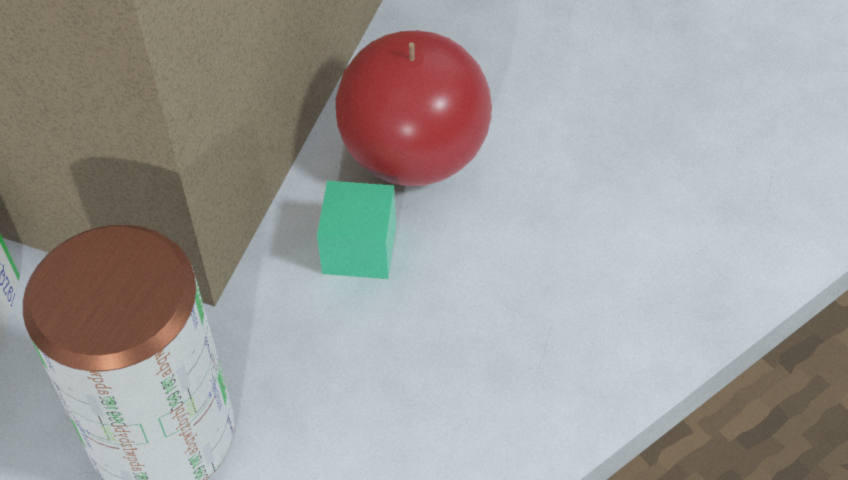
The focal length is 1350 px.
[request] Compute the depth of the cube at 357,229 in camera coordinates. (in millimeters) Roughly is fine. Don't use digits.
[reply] Six hundred thirty-six millimetres.
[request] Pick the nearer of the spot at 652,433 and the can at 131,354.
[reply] The can at 131,354.
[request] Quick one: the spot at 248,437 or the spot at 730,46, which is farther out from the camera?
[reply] The spot at 730,46.
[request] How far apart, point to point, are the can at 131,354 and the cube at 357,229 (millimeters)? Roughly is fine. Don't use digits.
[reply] One hundred sixty-five millimetres.
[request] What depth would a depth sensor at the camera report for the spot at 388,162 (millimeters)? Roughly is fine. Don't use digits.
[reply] Six hundred fifty millimetres.
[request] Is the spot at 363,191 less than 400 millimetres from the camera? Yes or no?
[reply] No.
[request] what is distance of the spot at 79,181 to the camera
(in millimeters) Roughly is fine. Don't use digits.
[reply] Six hundred two millimetres.
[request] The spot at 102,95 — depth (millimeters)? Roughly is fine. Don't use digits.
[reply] Five hundred thirty-nine millimetres.
